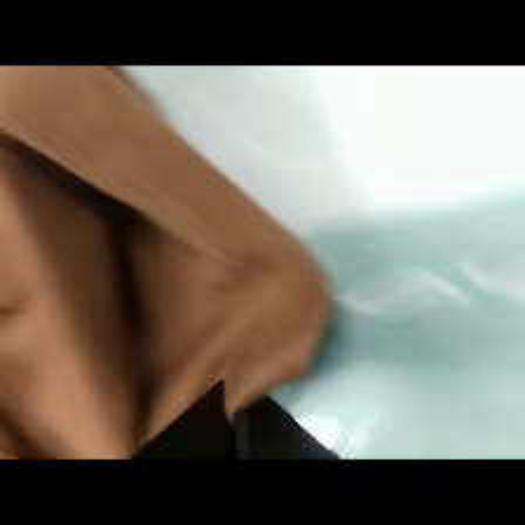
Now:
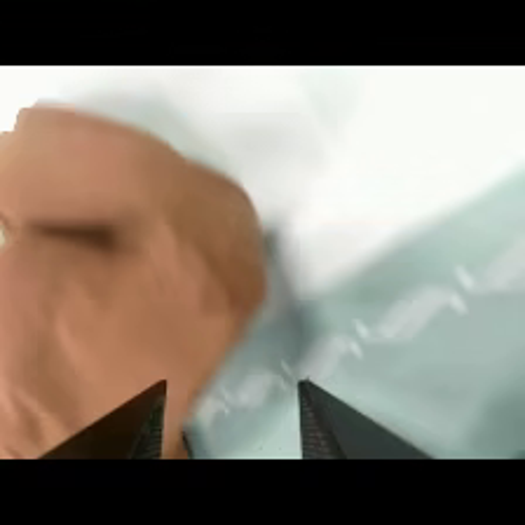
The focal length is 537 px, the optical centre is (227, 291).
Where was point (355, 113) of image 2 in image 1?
out of view
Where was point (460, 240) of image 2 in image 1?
out of view
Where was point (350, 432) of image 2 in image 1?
on the gripper
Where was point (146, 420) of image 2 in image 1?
on the gripper
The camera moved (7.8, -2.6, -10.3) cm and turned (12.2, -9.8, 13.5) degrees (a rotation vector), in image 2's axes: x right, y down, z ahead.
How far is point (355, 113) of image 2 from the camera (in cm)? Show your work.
In image 1: out of view, so can't triangulate
Estimated depth ≈ 14.4 cm
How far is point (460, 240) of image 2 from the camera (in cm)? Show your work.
In image 1: out of view, so can't triangulate
Estimated depth ≈ 14.0 cm
